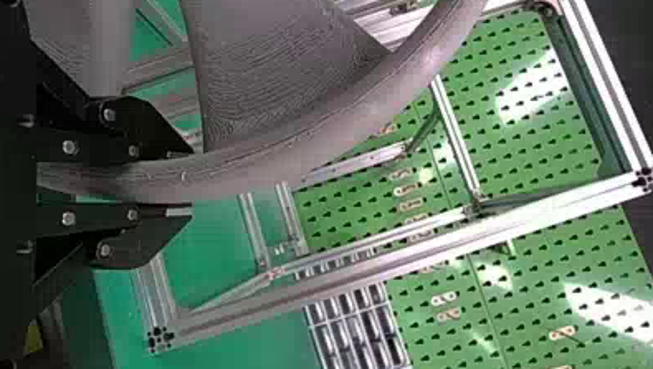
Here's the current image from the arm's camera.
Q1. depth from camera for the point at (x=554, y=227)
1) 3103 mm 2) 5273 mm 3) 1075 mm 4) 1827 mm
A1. 3)

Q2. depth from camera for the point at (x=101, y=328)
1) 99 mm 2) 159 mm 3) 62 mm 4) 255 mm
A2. 4)

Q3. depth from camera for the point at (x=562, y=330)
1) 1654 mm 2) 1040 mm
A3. 2)

